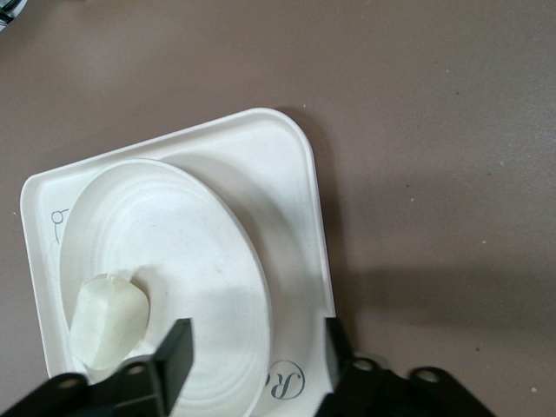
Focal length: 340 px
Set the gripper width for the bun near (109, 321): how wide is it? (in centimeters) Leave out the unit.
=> 5.2
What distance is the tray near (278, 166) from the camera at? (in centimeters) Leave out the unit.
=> 20.2
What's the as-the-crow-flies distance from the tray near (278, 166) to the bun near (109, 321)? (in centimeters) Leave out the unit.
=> 15.9
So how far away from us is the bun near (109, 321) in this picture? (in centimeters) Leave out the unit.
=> 23.2
